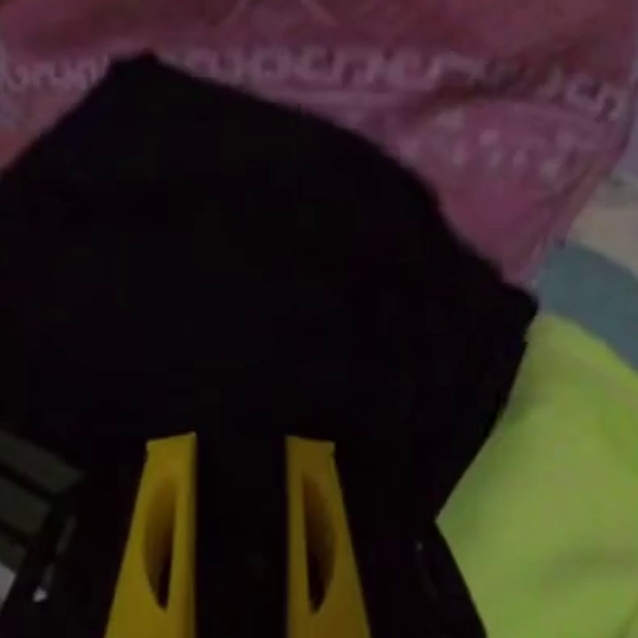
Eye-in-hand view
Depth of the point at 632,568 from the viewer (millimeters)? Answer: 158 mm.
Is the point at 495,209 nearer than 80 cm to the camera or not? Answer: Yes.
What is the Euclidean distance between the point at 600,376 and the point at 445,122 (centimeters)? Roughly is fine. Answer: 19 cm.
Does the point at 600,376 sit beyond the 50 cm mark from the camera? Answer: No.
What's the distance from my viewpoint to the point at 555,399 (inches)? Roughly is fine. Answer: 9 in.
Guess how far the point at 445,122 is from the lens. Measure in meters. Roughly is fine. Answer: 0.30 m.
